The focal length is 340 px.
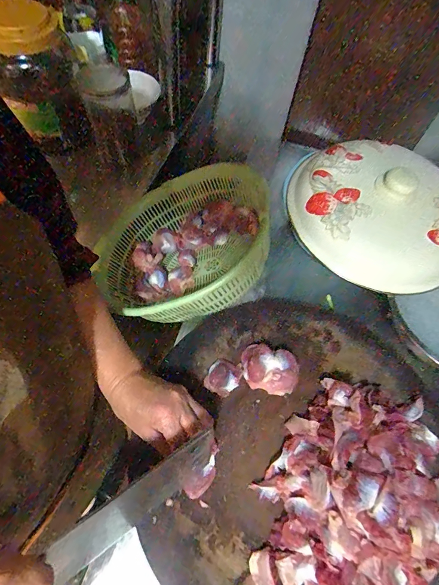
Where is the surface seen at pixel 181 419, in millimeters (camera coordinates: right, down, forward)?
(-40, 133, 350)

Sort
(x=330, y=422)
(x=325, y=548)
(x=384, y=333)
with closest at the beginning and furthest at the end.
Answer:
(x=325, y=548) < (x=330, y=422) < (x=384, y=333)

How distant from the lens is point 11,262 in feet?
1.120

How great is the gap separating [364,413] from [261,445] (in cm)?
12.5

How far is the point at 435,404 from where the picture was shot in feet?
1.404

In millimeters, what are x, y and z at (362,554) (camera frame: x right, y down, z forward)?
(140, 258, 330)

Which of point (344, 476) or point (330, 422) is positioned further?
point (330, 422)

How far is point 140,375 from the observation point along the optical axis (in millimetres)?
379

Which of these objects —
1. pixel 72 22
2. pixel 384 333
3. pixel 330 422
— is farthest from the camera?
pixel 72 22

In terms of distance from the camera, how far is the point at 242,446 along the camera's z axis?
0.405 metres

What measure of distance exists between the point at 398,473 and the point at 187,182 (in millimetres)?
522

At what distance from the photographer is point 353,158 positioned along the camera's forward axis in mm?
531

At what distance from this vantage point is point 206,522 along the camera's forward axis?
0.361m

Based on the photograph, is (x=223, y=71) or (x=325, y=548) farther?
(x=223, y=71)

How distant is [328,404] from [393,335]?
0.136m

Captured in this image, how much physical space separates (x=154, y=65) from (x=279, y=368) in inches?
24.88

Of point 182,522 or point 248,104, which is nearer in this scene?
point 182,522

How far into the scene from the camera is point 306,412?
0.419m

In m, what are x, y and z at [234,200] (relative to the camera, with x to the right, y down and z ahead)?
(0.024, -0.154, 0.577)

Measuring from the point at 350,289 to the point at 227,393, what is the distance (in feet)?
0.737

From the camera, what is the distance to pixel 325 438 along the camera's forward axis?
1.263ft

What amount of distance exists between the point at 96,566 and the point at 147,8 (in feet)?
2.719

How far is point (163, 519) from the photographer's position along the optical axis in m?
0.356
